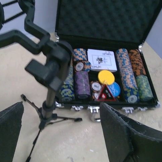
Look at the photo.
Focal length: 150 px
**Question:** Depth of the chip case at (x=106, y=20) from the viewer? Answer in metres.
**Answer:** about 0.444 metres

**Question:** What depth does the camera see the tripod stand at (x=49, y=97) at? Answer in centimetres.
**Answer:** about 18.5 centimetres

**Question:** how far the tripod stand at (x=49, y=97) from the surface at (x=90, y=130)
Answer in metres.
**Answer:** about 0.228 metres

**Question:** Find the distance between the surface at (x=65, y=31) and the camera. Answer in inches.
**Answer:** about 17.4 inches

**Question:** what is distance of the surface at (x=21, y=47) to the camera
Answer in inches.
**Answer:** about 17.2 inches

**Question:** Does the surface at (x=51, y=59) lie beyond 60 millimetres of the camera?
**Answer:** yes

